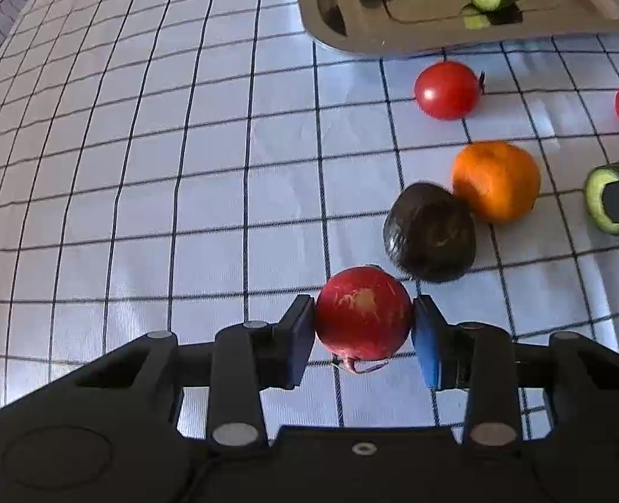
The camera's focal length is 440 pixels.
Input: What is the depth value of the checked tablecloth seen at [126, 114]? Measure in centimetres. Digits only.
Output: 27.1
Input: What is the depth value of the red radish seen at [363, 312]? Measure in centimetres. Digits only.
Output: 14.3
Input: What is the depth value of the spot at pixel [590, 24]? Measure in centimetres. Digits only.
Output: 20.3
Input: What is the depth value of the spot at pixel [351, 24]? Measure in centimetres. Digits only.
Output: 26.7
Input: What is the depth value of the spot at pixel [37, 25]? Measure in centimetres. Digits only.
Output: 34.8
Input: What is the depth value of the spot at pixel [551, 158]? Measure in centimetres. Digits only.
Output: 21.1
